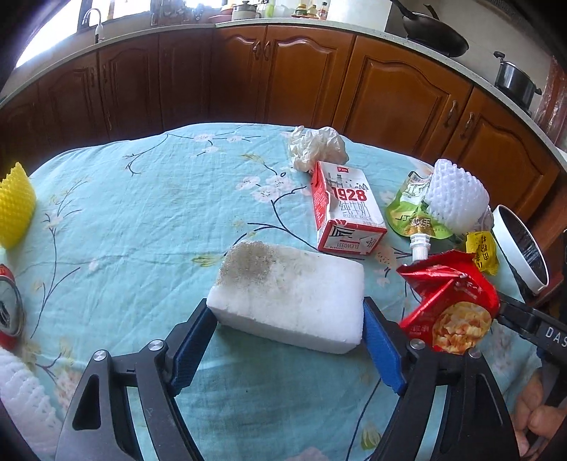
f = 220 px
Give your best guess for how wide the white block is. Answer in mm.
52 mm
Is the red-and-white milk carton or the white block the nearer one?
The white block
